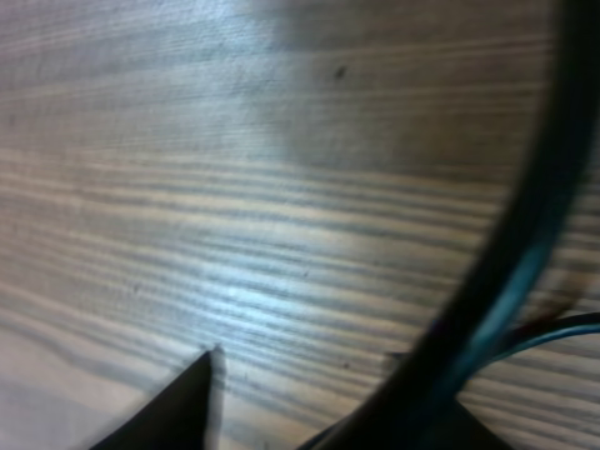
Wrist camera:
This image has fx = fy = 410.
- the point at (194, 348) to the point at (316, 48) depth separation: 0.061 m
- the point at (321, 351) depth from viewpoint: 0.165 m
- excess range of the point at (238, 348) relative to the point at (533, 188): 0.063 m
- the point at (335, 375)–the point at (176, 290) distance: 0.080 m
- straight-line distance the point at (238, 348) to the point at (533, 188): 0.133 m
